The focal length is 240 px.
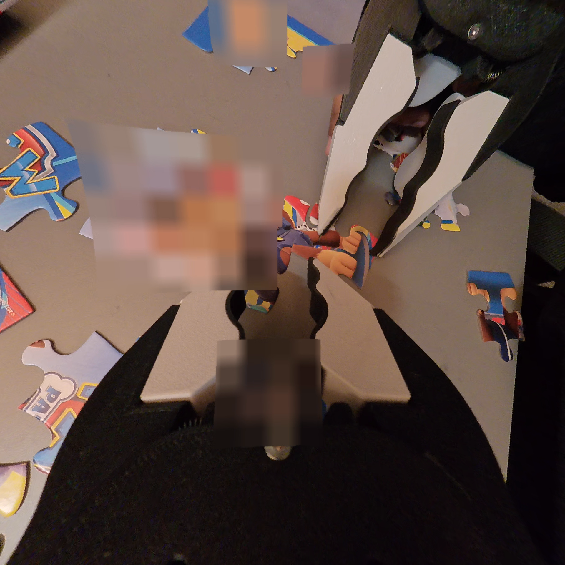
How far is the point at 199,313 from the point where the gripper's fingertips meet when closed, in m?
0.075

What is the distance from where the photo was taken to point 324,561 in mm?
37

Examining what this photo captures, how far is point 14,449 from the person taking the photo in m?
0.108

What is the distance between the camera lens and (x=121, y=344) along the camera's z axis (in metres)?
0.127

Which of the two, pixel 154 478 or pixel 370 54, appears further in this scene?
pixel 370 54

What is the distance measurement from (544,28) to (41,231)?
266mm

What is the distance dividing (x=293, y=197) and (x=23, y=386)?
0.603 feet

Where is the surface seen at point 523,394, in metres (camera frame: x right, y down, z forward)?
(0.184, 0.085, 0.180)

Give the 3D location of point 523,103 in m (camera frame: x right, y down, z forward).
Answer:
(0.124, -0.092, 0.122)

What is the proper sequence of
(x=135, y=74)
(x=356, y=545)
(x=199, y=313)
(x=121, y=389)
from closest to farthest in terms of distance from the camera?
1. (x=356, y=545)
2. (x=121, y=389)
3. (x=199, y=313)
4. (x=135, y=74)

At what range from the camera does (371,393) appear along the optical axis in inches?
2.52

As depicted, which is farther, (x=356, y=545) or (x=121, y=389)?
(x=121, y=389)

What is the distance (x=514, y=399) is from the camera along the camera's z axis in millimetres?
183

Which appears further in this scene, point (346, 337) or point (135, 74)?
point (135, 74)

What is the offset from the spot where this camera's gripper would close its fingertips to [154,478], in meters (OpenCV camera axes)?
(-0.024, 0.052, -0.108)

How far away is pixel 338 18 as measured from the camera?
235mm

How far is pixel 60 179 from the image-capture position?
139 millimetres

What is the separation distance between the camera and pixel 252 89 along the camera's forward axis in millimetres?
189

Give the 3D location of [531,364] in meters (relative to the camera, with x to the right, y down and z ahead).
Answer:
(0.194, 0.064, 0.184)

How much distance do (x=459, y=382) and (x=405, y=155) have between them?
0.623 ft

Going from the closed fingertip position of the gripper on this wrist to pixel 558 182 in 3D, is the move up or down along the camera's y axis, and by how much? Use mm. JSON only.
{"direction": "up", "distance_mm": 91}

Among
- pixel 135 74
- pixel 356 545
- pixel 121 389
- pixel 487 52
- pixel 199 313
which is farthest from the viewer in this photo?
pixel 135 74

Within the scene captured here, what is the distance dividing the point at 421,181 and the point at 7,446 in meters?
0.250

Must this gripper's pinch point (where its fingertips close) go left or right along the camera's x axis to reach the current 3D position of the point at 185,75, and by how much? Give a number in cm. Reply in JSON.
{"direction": "left", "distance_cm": 7.2}

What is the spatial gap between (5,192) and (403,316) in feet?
0.840

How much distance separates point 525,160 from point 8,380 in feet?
1.449

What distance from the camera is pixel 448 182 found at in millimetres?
140
